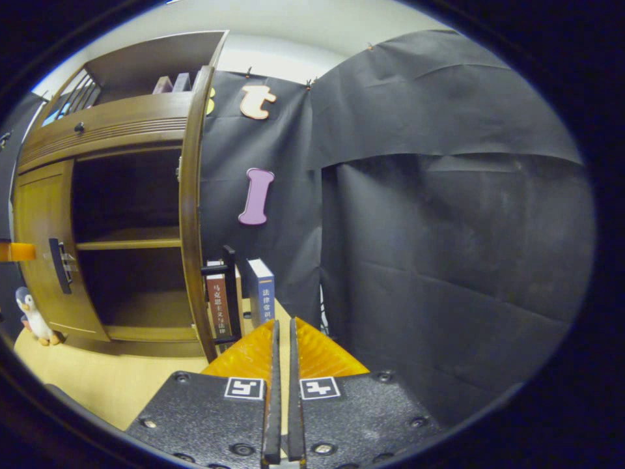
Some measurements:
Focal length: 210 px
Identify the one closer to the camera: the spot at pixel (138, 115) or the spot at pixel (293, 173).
The spot at pixel (138, 115).
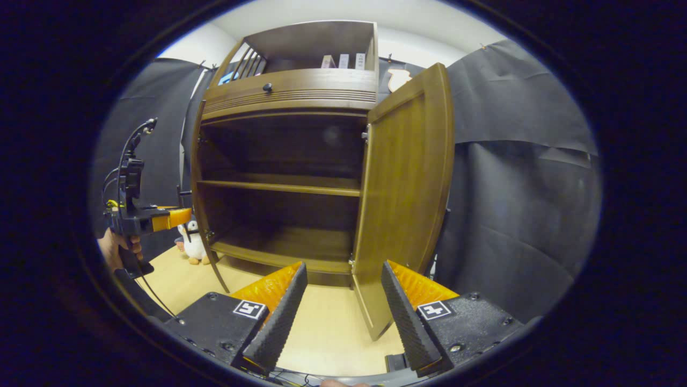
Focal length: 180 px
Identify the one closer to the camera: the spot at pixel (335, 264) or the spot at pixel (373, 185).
The spot at pixel (373, 185).
